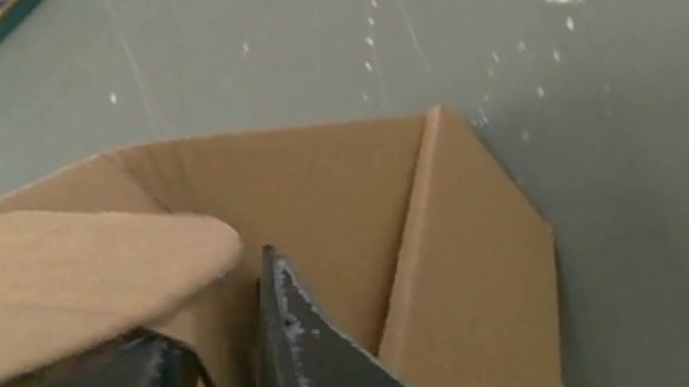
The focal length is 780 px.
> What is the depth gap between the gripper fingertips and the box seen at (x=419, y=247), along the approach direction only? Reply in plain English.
To be level with the box seen at (x=419, y=247), the gripper must still advance 1.0 inches.
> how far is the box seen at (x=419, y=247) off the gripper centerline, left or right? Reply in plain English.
The lateral offset of the box seen at (x=419, y=247) from the gripper fingertips is 1.7 inches right.
